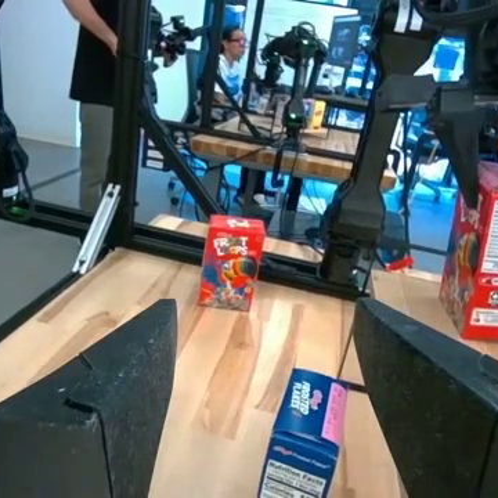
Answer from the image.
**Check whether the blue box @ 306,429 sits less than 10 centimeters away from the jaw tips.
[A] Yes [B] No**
[B]

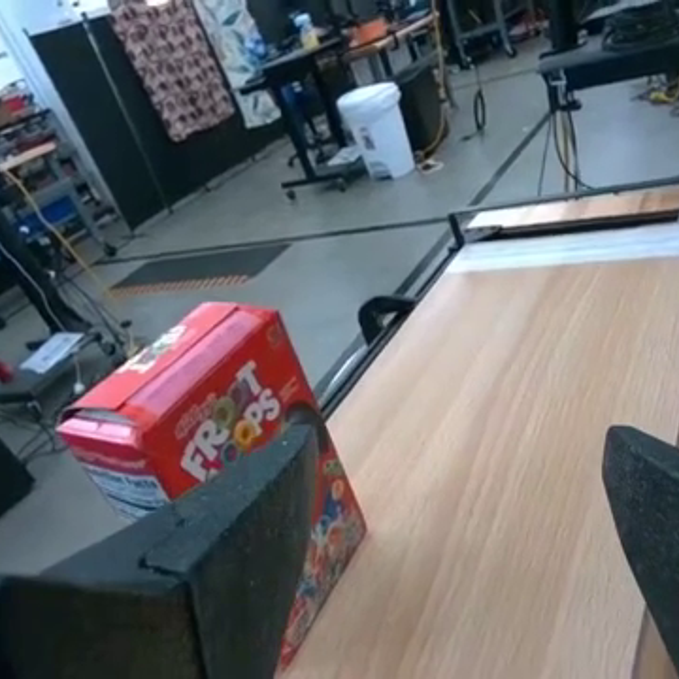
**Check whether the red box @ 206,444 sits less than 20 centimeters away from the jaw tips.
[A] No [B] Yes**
[B]

